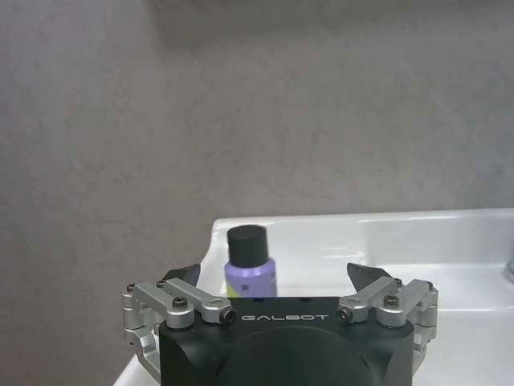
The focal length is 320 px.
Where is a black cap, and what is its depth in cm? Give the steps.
Position in the image: (246, 239)
Endpoints: (246, 225), (249, 267)
Size in pixels = √((249 - 246)² + (267 - 225)²) = 42 px
Physical size ≈ 3.7 cm
Distance = focal length · physical size / size in pixels = 320 · 3.7 / 42 = 28.2 cm
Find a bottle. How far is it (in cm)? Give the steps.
Position in the image: (250, 275)
Endpoints: (229, 261), (274, 261)
Size in pixels = 274 - 229 = 45 px
Physical size ≈ 3.8 cm
Distance = focal length · physical size / size in pixels = 320 · 3.8 / 45 = 27.0 cm
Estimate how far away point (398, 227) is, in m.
0.424
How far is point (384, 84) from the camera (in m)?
0.402
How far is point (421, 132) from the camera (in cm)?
41.0
